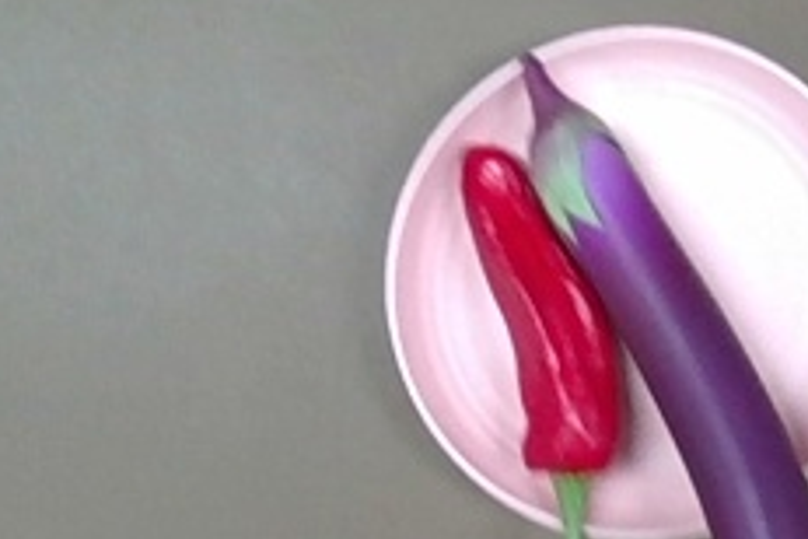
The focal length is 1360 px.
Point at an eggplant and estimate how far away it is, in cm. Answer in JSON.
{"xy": [718, 414], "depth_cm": 49.5}
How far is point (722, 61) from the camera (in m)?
0.531
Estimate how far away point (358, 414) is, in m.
0.569
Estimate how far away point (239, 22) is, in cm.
56.1
